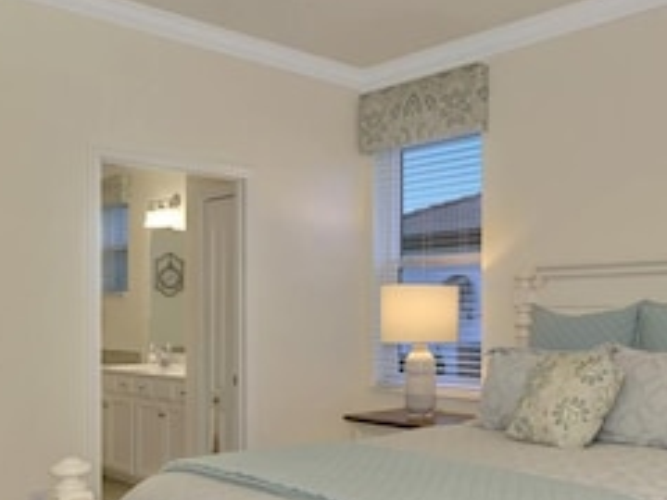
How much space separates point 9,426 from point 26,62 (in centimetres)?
156

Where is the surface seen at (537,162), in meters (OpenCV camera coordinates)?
(1.03, -0.43, 3.90)

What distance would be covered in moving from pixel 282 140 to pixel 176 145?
2.03ft

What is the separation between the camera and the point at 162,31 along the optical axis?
4205 mm

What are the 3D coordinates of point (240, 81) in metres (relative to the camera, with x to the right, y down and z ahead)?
(-0.44, -0.87, 4.47)

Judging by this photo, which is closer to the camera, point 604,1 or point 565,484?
point 565,484

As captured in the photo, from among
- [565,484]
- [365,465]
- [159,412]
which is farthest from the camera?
[159,412]

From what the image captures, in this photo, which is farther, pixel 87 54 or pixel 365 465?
pixel 87 54

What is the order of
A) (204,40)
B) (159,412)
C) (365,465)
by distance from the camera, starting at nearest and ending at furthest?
1. (365,465)
2. (204,40)
3. (159,412)

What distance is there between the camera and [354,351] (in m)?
4.81

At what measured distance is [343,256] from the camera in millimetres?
4803

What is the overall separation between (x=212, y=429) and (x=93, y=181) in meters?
1.68

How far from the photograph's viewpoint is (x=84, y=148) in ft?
13.0

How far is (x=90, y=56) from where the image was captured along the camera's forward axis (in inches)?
158

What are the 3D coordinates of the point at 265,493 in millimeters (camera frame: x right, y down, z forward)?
(-162, 635, 2119)

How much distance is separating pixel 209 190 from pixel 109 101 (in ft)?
3.66

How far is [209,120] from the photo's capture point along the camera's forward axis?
435 cm

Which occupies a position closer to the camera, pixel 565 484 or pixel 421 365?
pixel 565 484

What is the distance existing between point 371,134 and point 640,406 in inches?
103

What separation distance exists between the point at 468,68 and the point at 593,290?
55.3 inches

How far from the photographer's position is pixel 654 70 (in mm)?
3399

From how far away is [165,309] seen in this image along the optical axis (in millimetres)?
6349

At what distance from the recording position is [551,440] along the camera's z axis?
8.73ft
